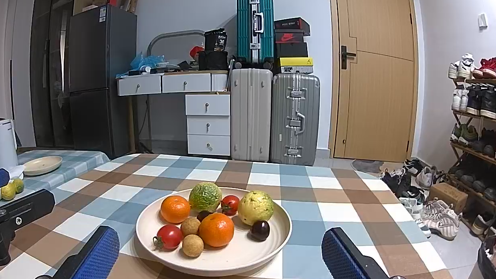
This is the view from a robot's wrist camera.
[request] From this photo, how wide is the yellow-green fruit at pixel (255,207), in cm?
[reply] 5.0
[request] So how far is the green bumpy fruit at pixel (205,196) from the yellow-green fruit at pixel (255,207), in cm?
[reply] 7.8
